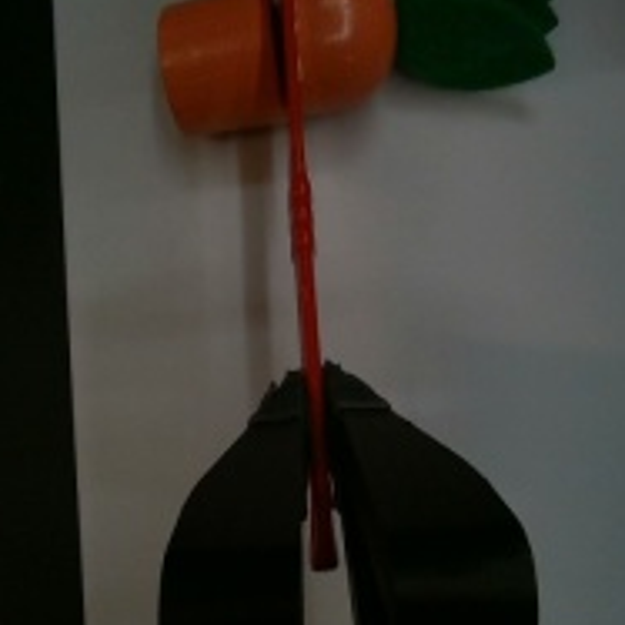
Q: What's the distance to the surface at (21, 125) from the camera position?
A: The camera is 22.8 cm from the surface at (21, 125).
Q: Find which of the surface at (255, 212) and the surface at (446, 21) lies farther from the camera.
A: It would be the surface at (255, 212).
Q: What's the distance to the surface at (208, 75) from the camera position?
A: Somewhere near 18.8 cm.
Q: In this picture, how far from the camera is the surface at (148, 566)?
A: 20.5 cm or so.
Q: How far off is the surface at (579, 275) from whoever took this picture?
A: About 20.2 cm.
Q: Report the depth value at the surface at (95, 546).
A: Maybe 20.8 cm.
